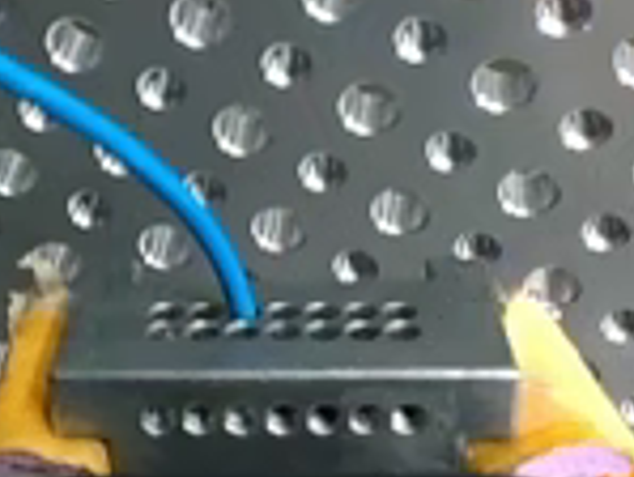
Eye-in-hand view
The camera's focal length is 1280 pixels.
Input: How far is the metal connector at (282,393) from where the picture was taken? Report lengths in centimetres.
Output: 11.4 cm
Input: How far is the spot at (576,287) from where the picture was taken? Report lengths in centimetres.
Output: 21.2 cm
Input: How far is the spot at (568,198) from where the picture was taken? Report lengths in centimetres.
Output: 19.8 cm
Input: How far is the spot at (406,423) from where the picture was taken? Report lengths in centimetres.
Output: 11.8 cm
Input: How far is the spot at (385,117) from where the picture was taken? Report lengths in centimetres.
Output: 19.4 cm
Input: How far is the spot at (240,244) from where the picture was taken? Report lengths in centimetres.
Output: 21.1 cm
